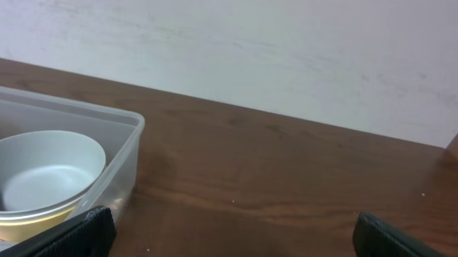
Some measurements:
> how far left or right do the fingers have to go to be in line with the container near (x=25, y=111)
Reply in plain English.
It comes to 237 millimeters to the left.
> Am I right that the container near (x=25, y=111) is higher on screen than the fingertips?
Yes.
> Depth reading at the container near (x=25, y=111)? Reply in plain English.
That's 286 millimeters.
